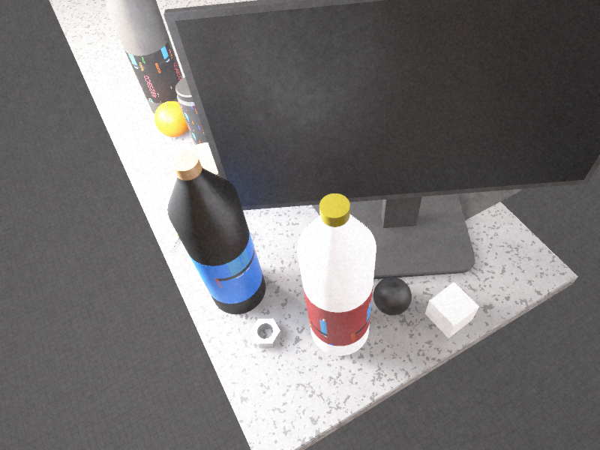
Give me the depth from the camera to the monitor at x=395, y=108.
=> 57.5 centimetres, roughly.
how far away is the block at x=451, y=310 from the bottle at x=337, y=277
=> I get 25.1 centimetres.
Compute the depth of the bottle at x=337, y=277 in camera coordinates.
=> Estimated at 50.6 centimetres.
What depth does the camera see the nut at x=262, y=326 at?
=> 72.4 centimetres or so.
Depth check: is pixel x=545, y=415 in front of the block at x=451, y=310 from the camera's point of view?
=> Nope
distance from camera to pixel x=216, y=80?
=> About 53.3 centimetres.
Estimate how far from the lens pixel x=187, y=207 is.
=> 54.6 centimetres or so.
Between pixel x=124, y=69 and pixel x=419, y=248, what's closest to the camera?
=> pixel x=419, y=248
